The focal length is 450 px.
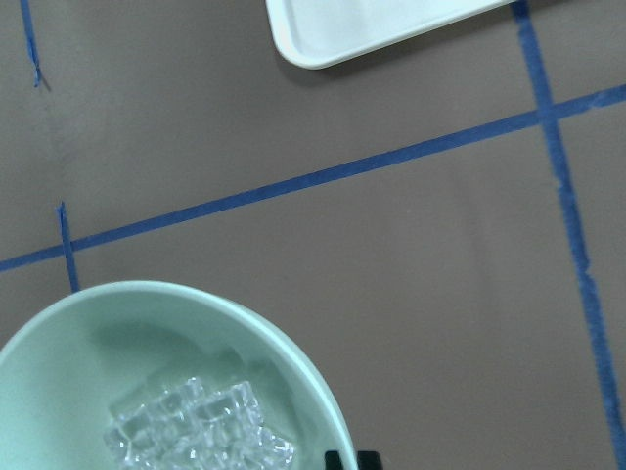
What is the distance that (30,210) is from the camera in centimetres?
42.6

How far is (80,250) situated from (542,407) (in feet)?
1.278

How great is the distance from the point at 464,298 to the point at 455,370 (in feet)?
0.165

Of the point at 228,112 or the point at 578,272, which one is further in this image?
the point at 228,112

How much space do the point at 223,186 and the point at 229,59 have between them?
10.1 cm

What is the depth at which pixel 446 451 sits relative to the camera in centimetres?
31.3

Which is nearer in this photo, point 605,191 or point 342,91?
point 605,191

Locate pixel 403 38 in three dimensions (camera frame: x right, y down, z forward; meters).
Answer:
(0.061, -0.134, 0.311)

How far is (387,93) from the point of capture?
32.2cm

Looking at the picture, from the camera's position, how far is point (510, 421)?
300 mm

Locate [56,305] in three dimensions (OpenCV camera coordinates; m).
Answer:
(-0.105, 0.030, 0.184)

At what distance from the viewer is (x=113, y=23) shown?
39.4 cm

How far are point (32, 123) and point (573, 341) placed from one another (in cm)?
48.3

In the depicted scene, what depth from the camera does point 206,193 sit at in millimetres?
368

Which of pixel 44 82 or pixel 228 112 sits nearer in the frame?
pixel 228 112

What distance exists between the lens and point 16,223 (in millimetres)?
431

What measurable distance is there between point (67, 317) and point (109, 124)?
260 millimetres

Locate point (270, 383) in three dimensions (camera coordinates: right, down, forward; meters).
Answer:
(-0.018, 0.062, 0.188)

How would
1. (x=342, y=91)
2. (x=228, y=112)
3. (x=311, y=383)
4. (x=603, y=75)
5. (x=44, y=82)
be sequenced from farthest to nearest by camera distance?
(x=44, y=82) > (x=228, y=112) > (x=342, y=91) > (x=603, y=75) > (x=311, y=383)

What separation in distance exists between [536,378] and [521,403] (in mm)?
20

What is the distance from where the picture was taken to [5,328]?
43.7cm

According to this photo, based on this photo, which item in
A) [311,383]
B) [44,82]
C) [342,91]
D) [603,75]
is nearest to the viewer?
[311,383]

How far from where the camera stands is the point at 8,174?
17.10 inches
